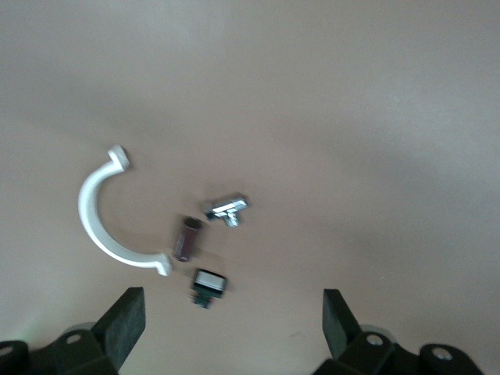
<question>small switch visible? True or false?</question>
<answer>True.</answer>
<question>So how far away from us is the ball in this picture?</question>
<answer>No ball in view.</answer>
